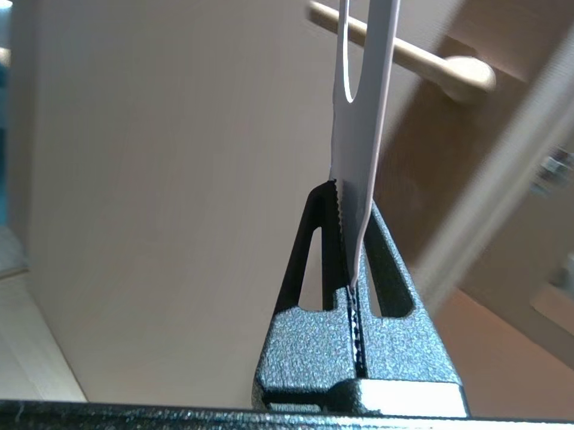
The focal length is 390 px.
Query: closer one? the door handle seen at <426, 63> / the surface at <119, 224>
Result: the door handle seen at <426, 63>
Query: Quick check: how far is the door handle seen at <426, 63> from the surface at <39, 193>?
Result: 998 mm
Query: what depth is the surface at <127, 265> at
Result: 689 mm
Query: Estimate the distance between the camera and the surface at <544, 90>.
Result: 254 mm
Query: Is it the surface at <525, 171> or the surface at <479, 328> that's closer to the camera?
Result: the surface at <525, 171>
